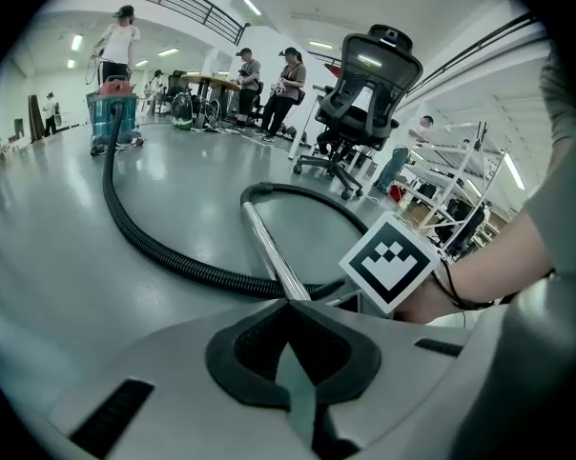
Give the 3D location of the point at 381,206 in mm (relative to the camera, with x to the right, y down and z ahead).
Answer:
(989, -252, 1358)

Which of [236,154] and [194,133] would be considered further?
[194,133]

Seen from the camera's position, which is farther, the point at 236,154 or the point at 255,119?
the point at 255,119

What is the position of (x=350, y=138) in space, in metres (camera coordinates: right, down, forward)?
(0.403, -0.591, 0.798)

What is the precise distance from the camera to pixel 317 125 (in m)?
3.666

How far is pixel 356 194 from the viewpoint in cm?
122.7

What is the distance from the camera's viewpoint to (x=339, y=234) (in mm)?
541

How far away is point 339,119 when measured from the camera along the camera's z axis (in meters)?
0.728

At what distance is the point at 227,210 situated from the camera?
434 mm

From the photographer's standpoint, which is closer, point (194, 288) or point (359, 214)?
point (194, 288)

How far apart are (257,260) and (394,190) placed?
373.7 cm

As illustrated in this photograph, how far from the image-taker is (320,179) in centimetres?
115.1

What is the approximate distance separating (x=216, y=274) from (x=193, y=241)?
12.9 centimetres

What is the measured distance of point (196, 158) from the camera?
2.251 ft

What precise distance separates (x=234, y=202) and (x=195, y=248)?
232 millimetres

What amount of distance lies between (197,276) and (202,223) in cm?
17.9

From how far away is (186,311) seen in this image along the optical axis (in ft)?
0.628
